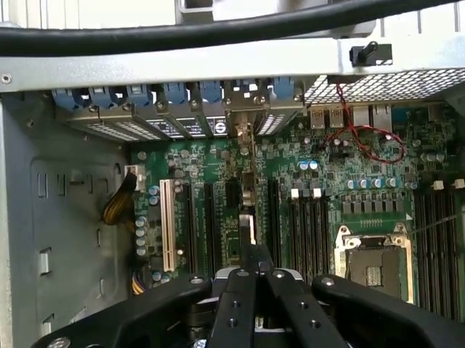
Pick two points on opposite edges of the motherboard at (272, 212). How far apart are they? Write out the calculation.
Actual span ≈ 31.6 cm
Edges: (135, 212), (457, 212)
Span in pixels = 457 − 135 = 322 px
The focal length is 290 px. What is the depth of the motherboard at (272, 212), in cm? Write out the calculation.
Depth = focal length × actual span / span in pixels = 290 × 31.6 / 322 = 28.5 cm
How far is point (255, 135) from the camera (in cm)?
27.2
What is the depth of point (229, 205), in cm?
27.8
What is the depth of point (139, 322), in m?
0.08
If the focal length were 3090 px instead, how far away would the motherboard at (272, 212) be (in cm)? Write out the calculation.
Depth = focal length × actual span / span in pixels = 3090 × 31.6 / 322 = 303.2 cm
